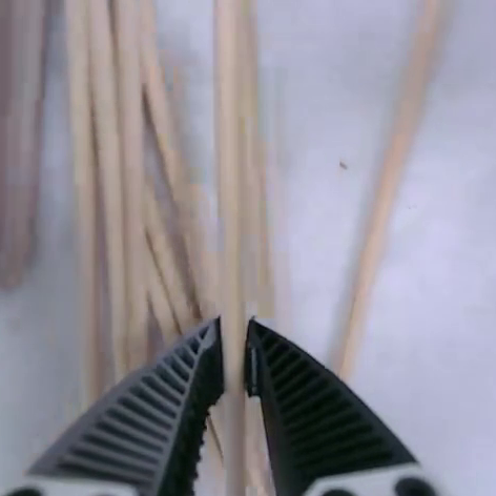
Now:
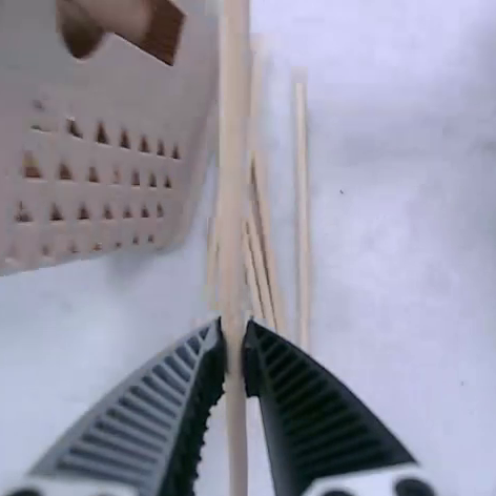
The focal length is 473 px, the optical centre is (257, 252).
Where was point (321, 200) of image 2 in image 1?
[304, 161]
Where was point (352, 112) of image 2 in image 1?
out of view
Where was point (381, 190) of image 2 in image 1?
[432, 139]
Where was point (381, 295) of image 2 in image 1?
[417, 334]
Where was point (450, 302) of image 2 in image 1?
out of view
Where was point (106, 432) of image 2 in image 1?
on the gripper
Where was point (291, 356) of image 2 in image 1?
on the gripper
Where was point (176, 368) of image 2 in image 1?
on the gripper
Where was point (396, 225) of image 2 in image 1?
[455, 208]
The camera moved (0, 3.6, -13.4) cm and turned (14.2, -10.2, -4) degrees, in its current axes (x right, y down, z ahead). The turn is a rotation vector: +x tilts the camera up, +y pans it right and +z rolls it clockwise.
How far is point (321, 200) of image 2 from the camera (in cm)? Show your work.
Match in image 1: (304, 161)
Lens distortion: small
Corrected for the turn = (304, 161) rotated by (-14.2, 10.2, 4) degrees = (393, 285)
Disparity in y = 285 - 200 = 85 px
Pixels from centre = 285 - 252 = 33 px
Depth = (focal length × move down - pixels from centre × move ahead) / disparity = (473 × 3.6 - 33 × (-13.4)) / 85 = (1702.8 - (-442.2)) / 85 = 2145 / 85 = 25.2 cm
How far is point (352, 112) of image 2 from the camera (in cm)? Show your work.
Match in image 1: out of view, so can't triangulate
Depth by eye ≈ 24.2 cm
